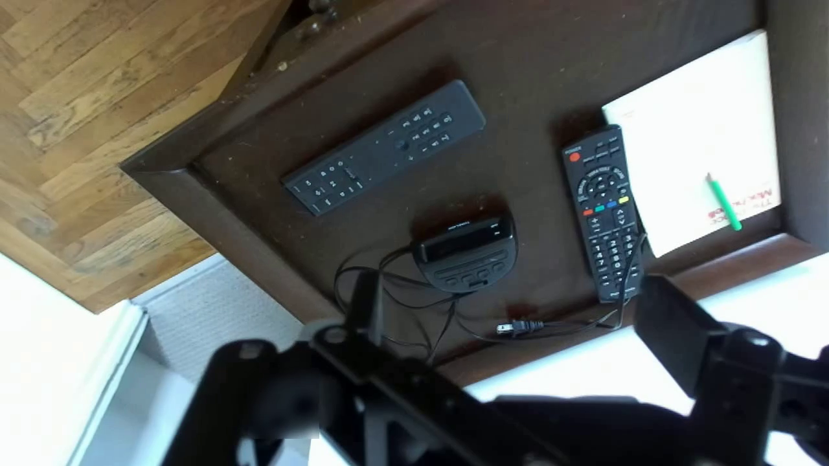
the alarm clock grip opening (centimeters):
9
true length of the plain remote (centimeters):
17
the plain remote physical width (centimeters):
4
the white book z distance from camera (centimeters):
41
